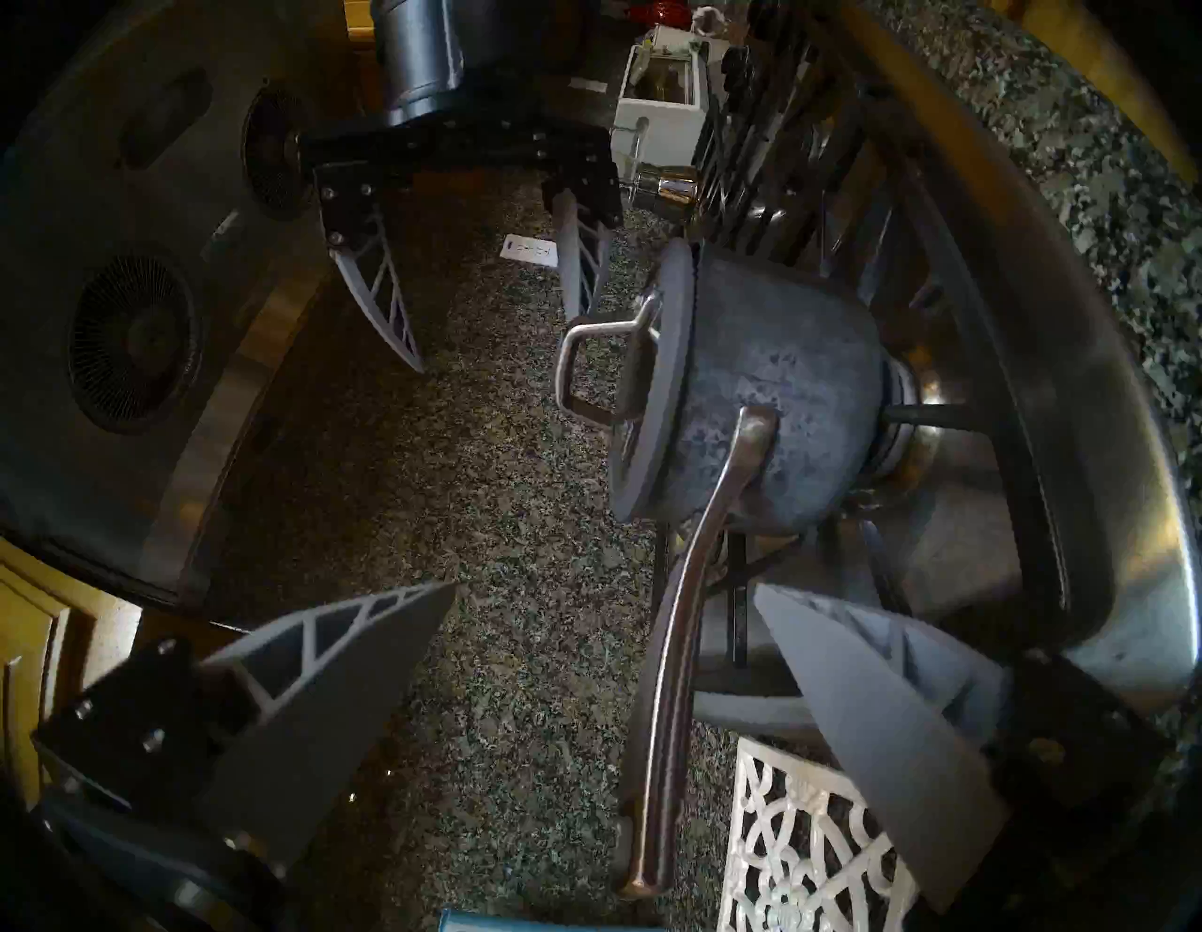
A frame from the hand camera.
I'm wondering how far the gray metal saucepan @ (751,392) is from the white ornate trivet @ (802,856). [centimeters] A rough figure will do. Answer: 23 cm
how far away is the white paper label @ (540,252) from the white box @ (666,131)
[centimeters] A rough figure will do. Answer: 34 cm
